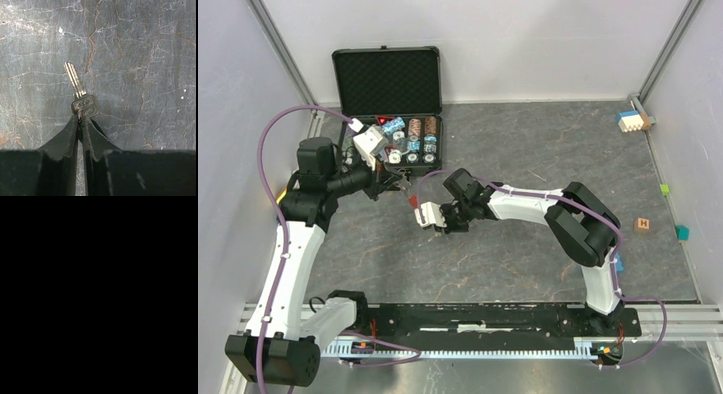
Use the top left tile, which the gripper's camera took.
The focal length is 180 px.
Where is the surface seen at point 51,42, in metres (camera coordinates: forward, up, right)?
(0.146, 0.046, -0.040)

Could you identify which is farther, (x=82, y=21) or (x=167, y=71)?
(x=167, y=71)

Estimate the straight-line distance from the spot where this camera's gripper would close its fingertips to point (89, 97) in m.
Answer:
0.022

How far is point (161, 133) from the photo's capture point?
0.182 metres

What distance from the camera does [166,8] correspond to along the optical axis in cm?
16.6

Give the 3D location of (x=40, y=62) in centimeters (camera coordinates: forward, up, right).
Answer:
(14.6, 3.0, -4.9)

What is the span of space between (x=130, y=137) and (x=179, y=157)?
0.144 m

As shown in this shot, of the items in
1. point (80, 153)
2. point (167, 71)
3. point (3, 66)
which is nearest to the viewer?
point (80, 153)

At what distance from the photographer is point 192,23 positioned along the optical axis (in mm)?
174

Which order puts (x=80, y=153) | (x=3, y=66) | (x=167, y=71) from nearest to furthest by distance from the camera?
1. (x=80, y=153)
2. (x=3, y=66)
3. (x=167, y=71)

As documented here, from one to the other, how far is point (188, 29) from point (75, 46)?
4.25 inches

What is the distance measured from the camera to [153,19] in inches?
6.47

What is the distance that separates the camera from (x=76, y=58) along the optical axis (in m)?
0.153

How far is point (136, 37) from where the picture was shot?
0.163 meters

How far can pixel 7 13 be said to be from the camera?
13.5 cm

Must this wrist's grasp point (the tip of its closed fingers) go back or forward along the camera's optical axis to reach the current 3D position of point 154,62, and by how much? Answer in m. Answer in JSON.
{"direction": "forward", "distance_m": 0.021}

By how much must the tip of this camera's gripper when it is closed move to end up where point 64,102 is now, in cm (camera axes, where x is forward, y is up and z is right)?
(0.7, 1.3, -1.4)

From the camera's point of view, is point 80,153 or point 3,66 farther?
point 3,66

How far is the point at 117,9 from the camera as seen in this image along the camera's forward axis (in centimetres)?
15.6

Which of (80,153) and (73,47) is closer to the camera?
(80,153)

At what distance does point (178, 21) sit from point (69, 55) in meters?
0.106

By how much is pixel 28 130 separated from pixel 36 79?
1.78 inches

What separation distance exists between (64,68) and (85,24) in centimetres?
4.1

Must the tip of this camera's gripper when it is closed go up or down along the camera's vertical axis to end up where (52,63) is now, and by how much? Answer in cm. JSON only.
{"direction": "up", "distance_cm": 4.6}

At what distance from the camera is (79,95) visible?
6.18 inches

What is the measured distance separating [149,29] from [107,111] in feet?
0.275

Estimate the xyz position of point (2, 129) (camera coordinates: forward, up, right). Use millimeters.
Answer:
(146, -27, -83)
